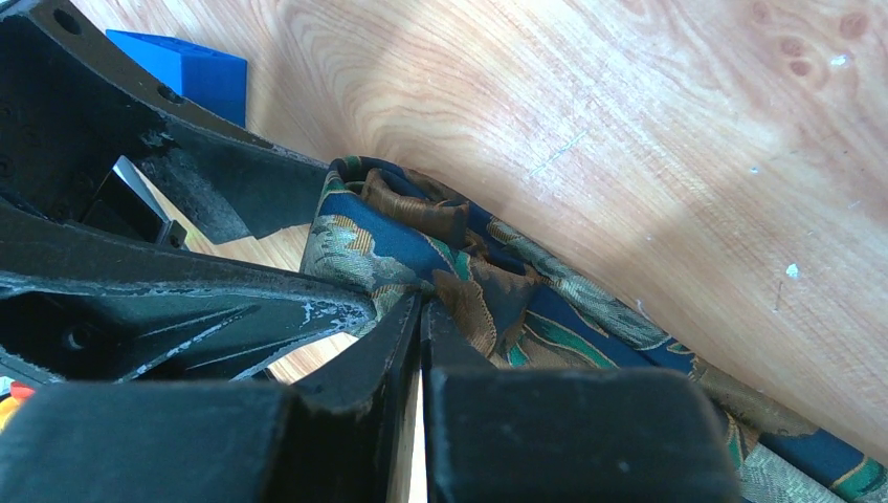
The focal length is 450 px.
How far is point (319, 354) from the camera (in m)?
0.239
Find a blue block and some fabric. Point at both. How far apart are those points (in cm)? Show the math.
Blue block: at (201, 72), depth ≈ 19.6 cm
Fabric: at (402, 238), depth ≈ 13.3 cm
Difference across the image ≈ 12.0 cm
Depth difference = 19.6 - 13.3 = 6.3 cm
Straight-line distance = sqrt(difference across the image^2 + depth difference^2) = sqrt(12.0^2 + 6.3^2) = 13.6 cm
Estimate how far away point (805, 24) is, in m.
0.104
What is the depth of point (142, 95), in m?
0.145
